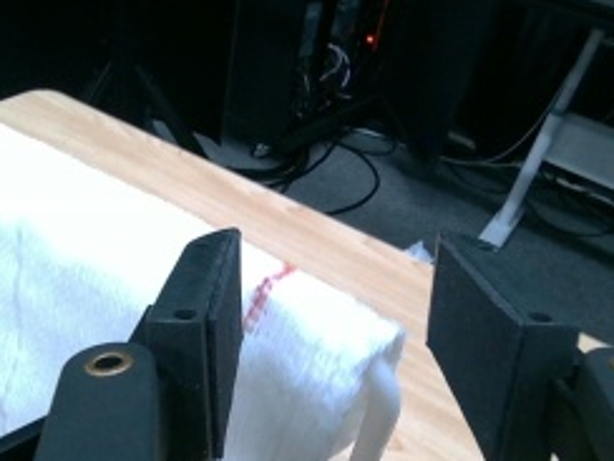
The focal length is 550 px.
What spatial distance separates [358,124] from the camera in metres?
2.077

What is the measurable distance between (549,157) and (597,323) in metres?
0.471

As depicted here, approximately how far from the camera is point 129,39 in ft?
4.521

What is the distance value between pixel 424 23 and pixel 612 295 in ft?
3.142

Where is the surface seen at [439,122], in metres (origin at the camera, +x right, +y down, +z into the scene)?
(0.369, -0.301, 1.555)

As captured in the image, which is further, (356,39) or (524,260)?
(356,39)

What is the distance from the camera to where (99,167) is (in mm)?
499

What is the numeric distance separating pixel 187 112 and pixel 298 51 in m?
0.425

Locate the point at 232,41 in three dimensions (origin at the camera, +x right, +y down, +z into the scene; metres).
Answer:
(-0.219, -0.554, 1.630)

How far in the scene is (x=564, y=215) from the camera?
1815 millimetres

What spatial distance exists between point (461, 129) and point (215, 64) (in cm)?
91.9

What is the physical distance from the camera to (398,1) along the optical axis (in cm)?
184.6

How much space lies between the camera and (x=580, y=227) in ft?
5.784

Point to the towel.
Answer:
(49, 268)

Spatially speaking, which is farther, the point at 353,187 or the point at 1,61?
the point at 353,187

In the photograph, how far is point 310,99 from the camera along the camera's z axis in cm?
179.1

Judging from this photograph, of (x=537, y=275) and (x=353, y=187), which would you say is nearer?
(x=537, y=275)

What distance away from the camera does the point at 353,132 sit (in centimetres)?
205.6
